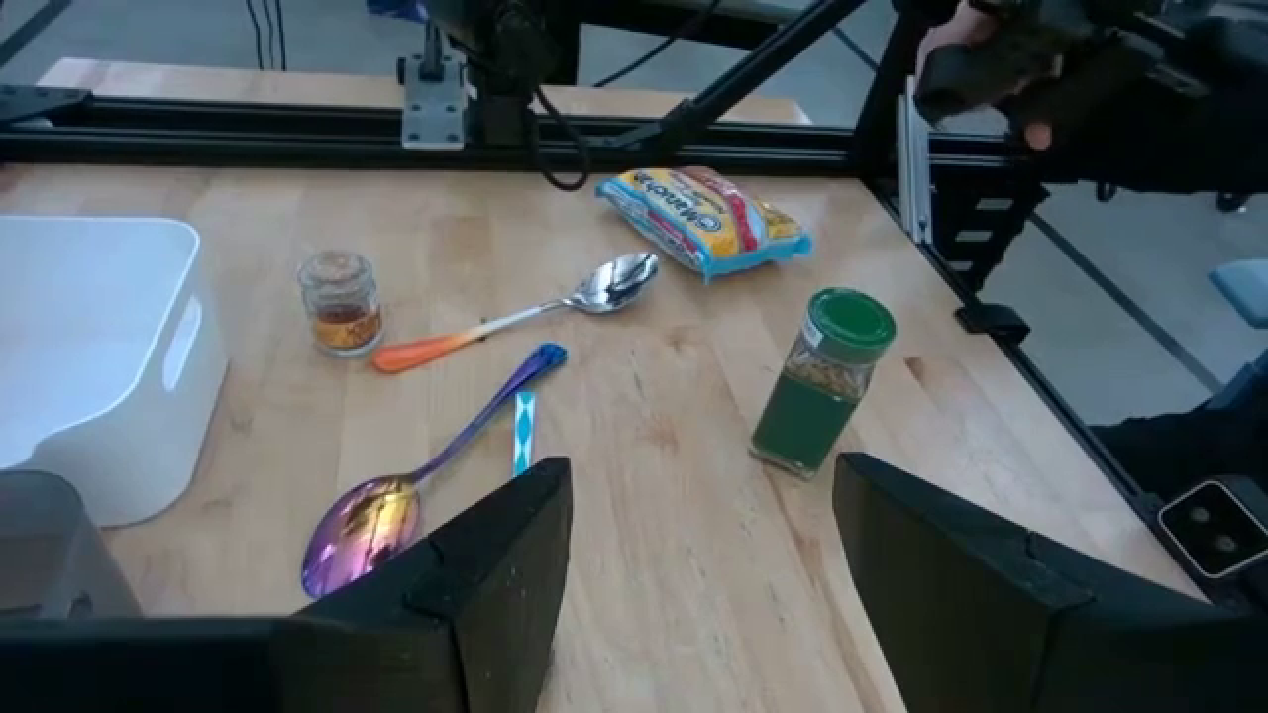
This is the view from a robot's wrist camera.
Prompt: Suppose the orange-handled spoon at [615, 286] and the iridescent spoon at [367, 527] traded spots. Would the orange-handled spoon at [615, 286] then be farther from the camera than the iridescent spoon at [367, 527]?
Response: no

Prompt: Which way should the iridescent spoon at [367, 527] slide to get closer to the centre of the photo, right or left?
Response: right

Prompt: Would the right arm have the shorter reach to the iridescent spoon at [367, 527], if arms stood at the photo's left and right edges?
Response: no

